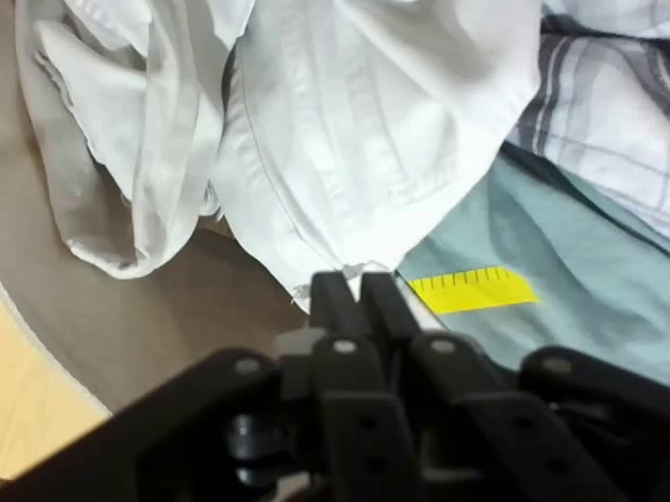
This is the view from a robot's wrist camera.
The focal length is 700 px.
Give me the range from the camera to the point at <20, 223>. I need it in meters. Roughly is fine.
0.29 m

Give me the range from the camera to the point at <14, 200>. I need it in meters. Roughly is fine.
0.29 m

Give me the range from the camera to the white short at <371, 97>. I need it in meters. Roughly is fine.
0.30 m

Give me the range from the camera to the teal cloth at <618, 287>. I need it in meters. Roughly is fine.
0.30 m

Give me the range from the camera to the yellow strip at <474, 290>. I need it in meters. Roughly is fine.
0.34 m

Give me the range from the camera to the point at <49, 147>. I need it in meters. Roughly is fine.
0.31 m

